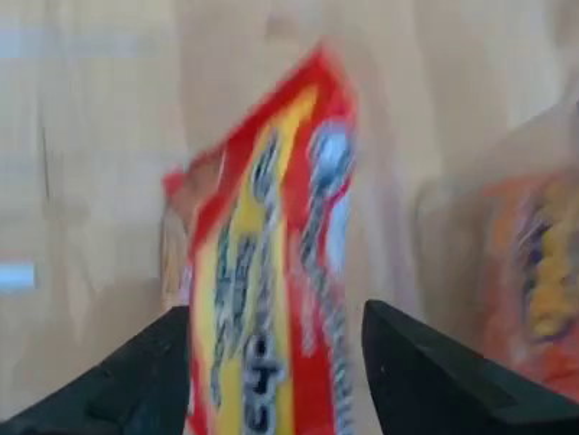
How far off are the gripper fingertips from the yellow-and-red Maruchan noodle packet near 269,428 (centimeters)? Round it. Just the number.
3
